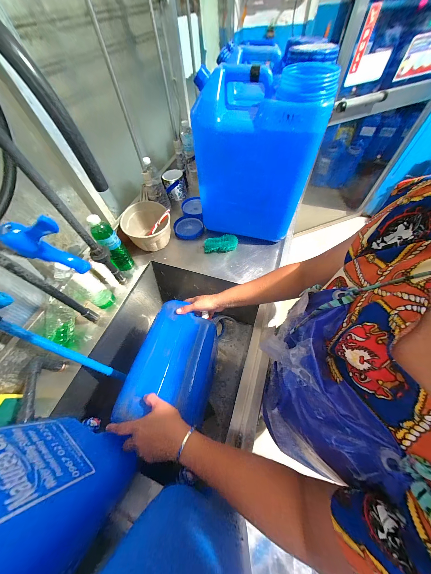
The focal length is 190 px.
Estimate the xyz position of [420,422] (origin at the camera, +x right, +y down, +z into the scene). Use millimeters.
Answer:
(156, 103, 142)

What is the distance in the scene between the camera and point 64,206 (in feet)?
1.320

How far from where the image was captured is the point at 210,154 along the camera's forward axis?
49.0 centimetres

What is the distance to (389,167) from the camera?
5.169ft

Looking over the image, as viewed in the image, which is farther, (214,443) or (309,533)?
(214,443)

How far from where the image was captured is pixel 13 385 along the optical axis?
1.499 feet

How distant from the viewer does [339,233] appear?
197.9 cm

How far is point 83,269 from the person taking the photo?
0.260 meters

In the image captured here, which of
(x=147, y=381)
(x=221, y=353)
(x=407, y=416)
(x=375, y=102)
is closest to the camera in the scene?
(x=407, y=416)

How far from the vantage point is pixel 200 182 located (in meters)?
0.566

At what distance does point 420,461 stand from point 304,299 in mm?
194

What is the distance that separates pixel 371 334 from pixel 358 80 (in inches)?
60.72

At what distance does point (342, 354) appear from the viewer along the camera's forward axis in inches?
8.02

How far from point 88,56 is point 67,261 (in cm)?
87.6

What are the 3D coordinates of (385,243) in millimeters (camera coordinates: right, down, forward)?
(202, -52, 221)

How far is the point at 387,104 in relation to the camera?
1.206m

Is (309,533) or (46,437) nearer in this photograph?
(309,533)

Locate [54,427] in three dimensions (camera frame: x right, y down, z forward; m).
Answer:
(-0.257, 0.225, 0.297)

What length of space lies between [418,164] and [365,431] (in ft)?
7.630

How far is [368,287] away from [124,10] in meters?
1.563

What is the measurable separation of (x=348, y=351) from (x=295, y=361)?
0.223 ft

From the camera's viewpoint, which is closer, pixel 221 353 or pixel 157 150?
pixel 221 353

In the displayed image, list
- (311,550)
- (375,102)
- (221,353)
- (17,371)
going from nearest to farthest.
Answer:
(311,550), (17,371), (221,353), (375,102)
